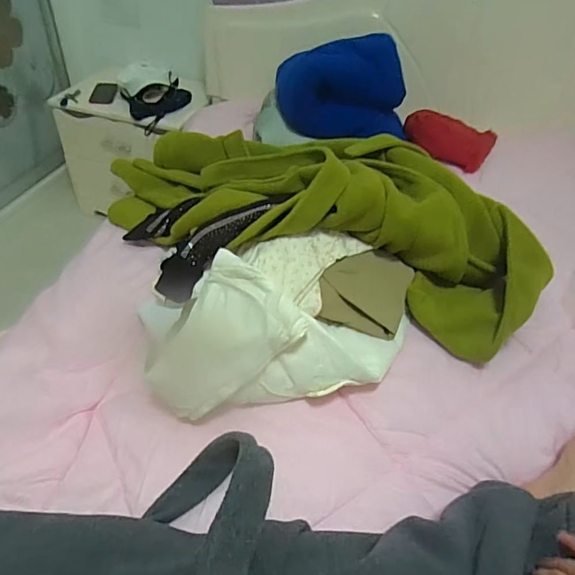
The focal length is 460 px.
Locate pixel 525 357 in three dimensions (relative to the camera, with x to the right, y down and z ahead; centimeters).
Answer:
(39.7, 11.7, 76.4)

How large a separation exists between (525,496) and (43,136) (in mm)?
1864

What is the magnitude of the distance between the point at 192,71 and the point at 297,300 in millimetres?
1340

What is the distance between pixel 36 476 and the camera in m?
0.614

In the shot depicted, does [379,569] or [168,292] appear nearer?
[379,569]

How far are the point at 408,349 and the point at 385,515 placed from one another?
26.3 cm

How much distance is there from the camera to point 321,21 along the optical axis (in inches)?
60.71

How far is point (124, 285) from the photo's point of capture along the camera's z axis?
0.860m

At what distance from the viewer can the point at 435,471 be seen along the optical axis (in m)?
0.639

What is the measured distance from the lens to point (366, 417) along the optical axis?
0.678 m

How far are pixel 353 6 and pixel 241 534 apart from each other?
1.606 m

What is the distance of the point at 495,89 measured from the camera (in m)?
1.591

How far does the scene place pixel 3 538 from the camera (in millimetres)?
506

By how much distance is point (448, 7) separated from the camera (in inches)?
57.84

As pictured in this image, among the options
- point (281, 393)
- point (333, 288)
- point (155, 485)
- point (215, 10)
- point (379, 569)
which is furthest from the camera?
point (215, 10)

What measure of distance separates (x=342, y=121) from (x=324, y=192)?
572 mm

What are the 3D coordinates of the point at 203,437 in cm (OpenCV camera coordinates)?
(-11.6, 20.7, 63.2)

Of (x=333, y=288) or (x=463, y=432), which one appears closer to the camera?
(x=463, y=432)

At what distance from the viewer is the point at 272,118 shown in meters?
1.283

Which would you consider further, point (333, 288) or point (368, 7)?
point (368, 7)

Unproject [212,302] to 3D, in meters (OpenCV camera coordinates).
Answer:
(-0.106, 0.021, 0.645)

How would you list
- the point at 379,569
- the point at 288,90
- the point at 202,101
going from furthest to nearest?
the point at 202,101 → the point at 288,90 → the point at 379,569

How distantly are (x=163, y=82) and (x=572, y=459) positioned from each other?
59.64 inches
